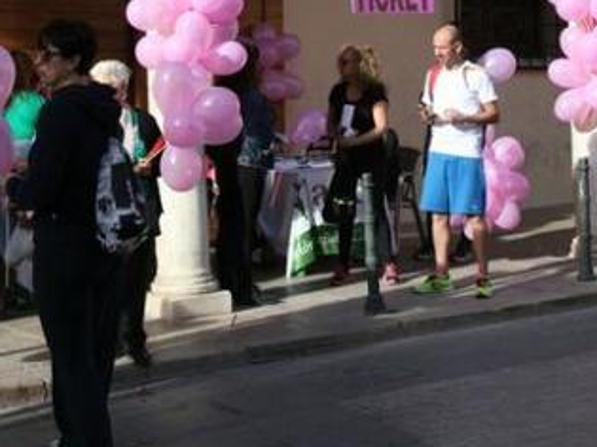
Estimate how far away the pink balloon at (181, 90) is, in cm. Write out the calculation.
Endpoints: (152, 87), (208, 87)
Actual span ≈ 29.6 cm
Apparent span = 208 − 152 = 56 px
Focal length ≈ 1350 px
Depth = focal length × actual span / apparent span = 1350 × 29.6 / 56 = 713.6 cm
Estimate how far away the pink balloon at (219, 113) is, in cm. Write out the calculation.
Endpoints: (219, 86), (219, 146)
Actual span ≈ 31.3 cm
Apparent span = 146 − 86 = 60 px
Depth = focal length × actual span / apparent span = 1350 × 31.3 / 60 = 704.2 cm
